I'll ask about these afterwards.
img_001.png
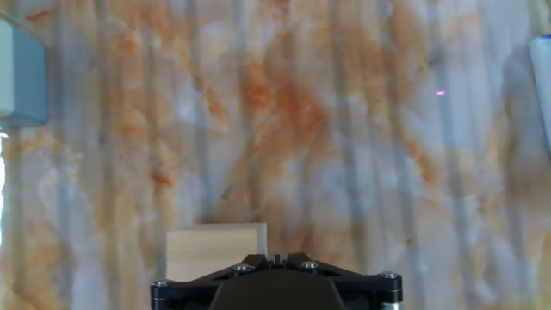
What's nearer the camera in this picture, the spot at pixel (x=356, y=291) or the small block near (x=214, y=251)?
The spot at pixel (x=356, y=291)
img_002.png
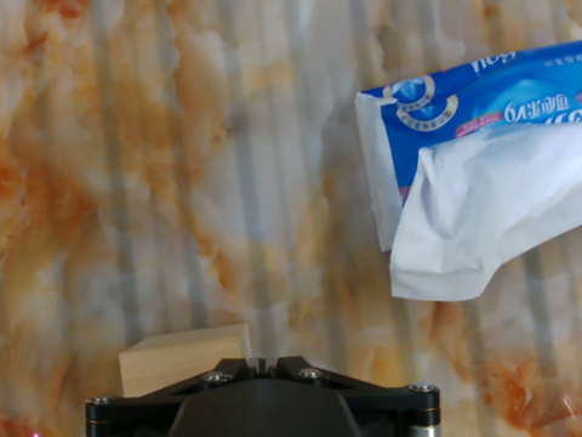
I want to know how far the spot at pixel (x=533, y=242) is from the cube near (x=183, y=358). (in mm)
190 mm
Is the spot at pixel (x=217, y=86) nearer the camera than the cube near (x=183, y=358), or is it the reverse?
The cube near (x=183, y=358)
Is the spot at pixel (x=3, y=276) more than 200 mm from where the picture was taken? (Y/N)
Y
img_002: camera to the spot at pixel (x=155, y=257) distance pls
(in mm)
331 mm
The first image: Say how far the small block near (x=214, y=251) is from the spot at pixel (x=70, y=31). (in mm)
239 mm
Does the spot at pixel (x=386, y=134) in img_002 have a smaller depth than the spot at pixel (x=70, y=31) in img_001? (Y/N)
Y
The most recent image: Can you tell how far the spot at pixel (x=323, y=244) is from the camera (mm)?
332 mm
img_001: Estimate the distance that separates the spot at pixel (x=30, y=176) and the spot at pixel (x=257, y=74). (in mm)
212 mm
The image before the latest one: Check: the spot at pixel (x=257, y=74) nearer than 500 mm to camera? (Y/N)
Y
